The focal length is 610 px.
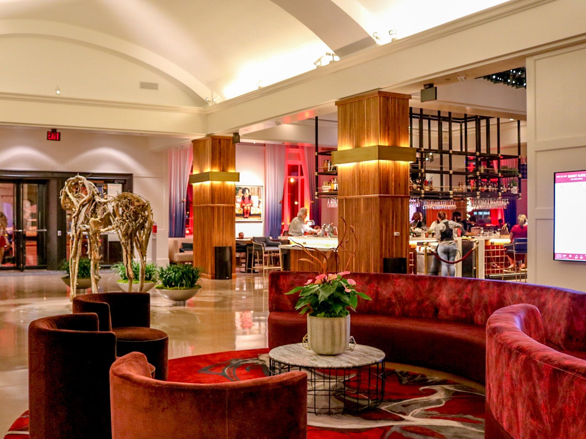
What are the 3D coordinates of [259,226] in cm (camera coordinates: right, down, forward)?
(-105, 23, 1936)

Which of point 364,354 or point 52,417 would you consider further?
point 364,354

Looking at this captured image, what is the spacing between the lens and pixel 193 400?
7.92 feet

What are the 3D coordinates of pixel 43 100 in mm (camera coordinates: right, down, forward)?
(-5121, -2431, 12602)

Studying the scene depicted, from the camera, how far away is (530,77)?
6773mm

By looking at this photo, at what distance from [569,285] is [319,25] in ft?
17.0

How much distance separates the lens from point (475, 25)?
7.34 m

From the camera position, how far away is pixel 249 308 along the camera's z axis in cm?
949

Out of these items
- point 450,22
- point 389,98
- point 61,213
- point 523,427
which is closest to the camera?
point 523,427

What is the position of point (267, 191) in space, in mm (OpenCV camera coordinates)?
(-780, -874, 19156)

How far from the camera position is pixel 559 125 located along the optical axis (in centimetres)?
649

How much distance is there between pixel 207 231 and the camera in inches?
560

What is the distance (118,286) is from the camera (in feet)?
40.2

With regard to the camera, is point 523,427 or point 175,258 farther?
point 175,258

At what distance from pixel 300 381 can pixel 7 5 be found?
1144cm

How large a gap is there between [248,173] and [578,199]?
13.8 metres

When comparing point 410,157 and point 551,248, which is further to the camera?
point 410,157

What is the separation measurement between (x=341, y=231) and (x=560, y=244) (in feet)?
12.4

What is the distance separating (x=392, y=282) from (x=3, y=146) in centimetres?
1232

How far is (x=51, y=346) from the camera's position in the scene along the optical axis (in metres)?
3.47

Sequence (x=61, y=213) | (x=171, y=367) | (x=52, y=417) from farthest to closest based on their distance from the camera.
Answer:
(x=61, y=213) > (x=171, y=367) > (x=52, y=417)

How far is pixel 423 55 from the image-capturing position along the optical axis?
809 centimetres

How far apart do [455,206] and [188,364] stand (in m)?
9.98
